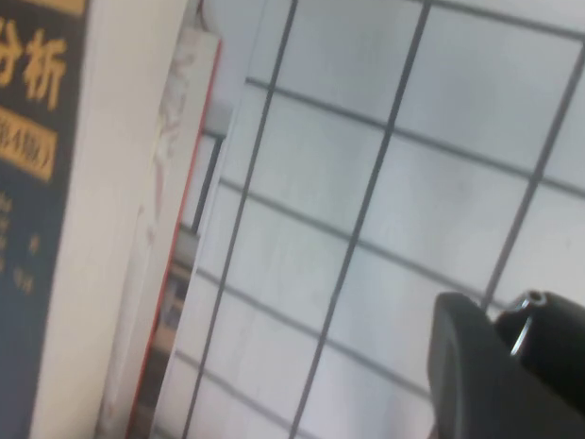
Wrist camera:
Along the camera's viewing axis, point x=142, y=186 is 8 inches out.
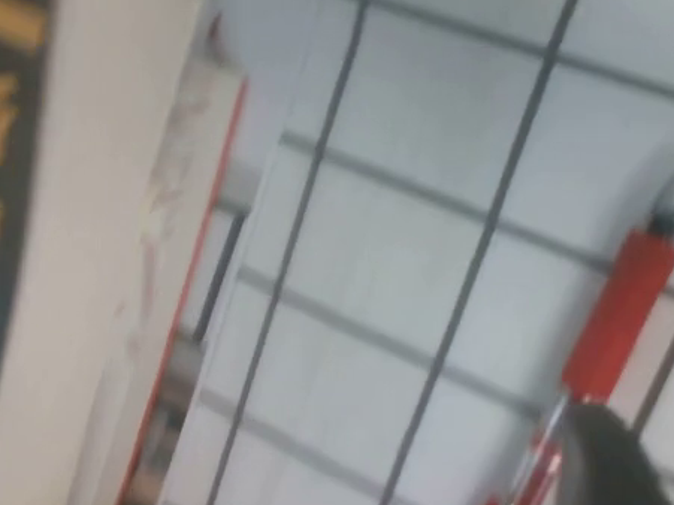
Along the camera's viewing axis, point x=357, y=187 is 9 inches out.
